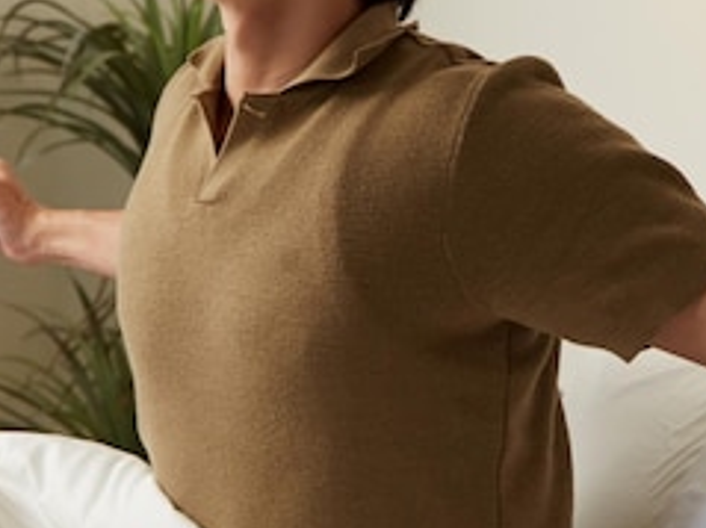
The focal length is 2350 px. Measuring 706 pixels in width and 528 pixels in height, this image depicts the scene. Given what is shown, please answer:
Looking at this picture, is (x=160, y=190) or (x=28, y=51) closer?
(x=160, y=190)

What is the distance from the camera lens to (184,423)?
1.80 metres

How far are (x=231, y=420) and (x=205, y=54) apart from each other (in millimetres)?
410

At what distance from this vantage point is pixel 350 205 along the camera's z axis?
1.67 m

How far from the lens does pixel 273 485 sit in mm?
1726

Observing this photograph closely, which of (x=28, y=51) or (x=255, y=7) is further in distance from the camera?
(x=28, y=51)

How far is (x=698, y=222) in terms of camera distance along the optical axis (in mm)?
1601

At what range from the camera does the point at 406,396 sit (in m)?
1.67

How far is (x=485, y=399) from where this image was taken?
168cm

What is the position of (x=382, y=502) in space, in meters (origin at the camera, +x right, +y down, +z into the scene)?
(0.02, 0.17, 1.68)

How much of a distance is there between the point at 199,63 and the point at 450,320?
0.47 metres

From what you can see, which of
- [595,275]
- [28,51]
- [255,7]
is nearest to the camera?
[595,275]

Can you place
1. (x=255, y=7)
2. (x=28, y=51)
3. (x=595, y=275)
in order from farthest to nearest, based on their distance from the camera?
1. (x=28, y=51)
2. (x=255, y=7)
3. (x=595, y=275)

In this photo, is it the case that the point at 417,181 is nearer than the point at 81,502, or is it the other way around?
the point at 417,181

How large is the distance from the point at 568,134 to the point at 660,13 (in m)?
1.50

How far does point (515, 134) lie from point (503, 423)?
214mm

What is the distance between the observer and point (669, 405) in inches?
74.8

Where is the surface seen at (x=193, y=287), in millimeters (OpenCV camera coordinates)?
(-120, 18, 1794)

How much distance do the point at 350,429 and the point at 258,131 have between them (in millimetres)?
266

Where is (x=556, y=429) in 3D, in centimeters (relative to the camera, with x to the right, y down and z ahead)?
(15, 13, 178)

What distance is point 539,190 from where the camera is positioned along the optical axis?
161cm

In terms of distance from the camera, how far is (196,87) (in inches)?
77.0

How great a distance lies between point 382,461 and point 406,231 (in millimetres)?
168
